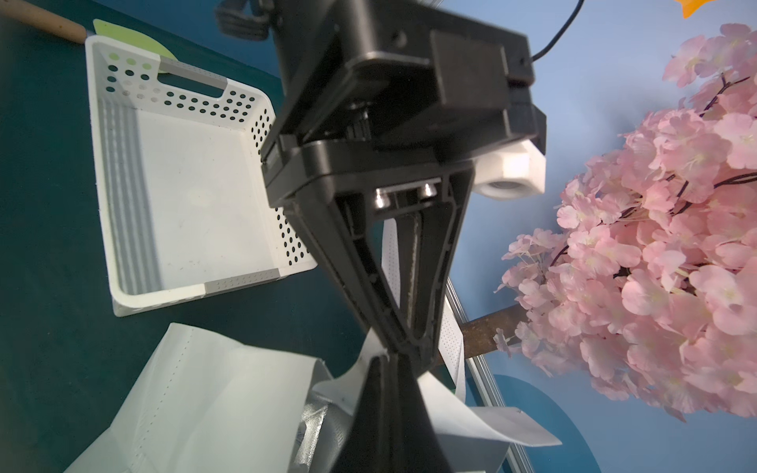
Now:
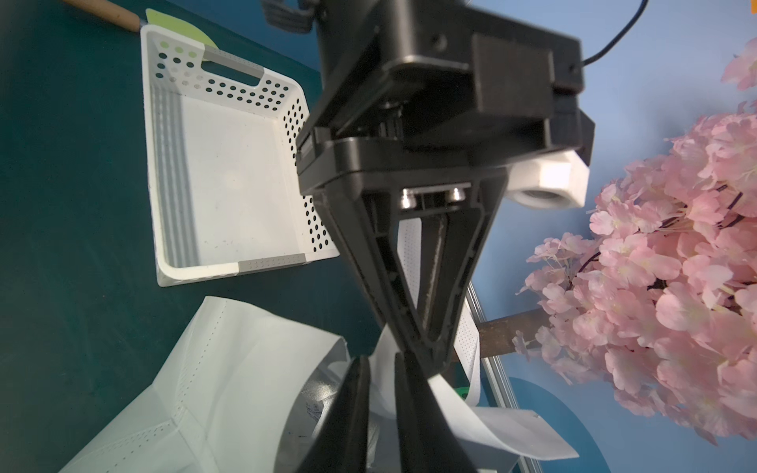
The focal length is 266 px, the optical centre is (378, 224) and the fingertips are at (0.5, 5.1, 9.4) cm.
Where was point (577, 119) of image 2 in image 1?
[531, 109]
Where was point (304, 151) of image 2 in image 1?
[271, 161]
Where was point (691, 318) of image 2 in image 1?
[653, 302]
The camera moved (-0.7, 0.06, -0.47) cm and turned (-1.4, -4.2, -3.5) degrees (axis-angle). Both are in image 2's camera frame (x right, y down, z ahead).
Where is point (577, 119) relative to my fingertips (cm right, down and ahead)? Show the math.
Same point in image 1: (531, 109)
Lens distortion: small, but non-square pixels can throw off triangulation
Depth by eye ≈ 8.1 cm
Right of the camera ≈ 6.1 cm
Down from the camera ≈ -3.0 cm
From the fingertips = (right, down, depth) - fingertips = (6.1, -3.0, 8.1) - (0.5, 5.1, 9.4) = (5.6, -8.1, -1.3) cm
Would closing now pinch that exact spot? no
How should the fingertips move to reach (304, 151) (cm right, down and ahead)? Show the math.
Same point in image 1: (271, 161)
Lens distortion: small
With the camera's turn undone = (271, 161) rotated by (1.4, 4.2, 3.5) degrees = (297, 150)
Shift in x = 297 - 304 = -7 px, too small to triangulate
Depth by eye ≈ 11.3 cm
Right of the camera ≈ -3.1 cm
Down from the camera ≈ -2.9 cm
From the fingertips = (right, down, depth) - fingertips = (-3.1, -2.9, 11.3) - (0.5, 5.1, 9.4) = (-3.6, -8.0, 1.9) cm
Would closing now pinch that exact spot? no
